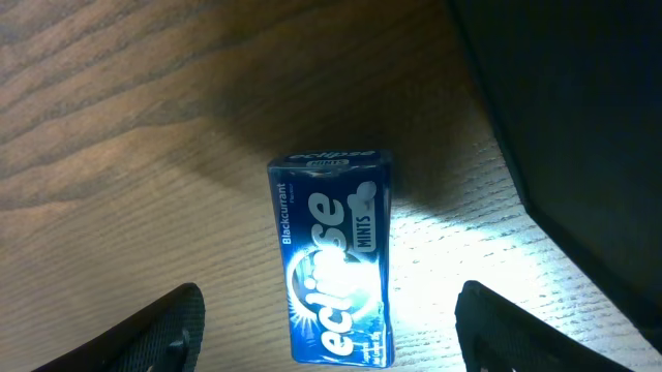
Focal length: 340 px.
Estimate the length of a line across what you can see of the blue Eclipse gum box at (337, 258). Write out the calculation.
Physical size ≈ 3.4 cm
Endpoints: (283, 259), (387, 258)
Size in the image = √((387 − 283)² + (259 − 258)²) = 104 px
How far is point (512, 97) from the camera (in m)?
0.105
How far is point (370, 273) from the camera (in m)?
0.107
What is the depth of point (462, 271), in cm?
12.5
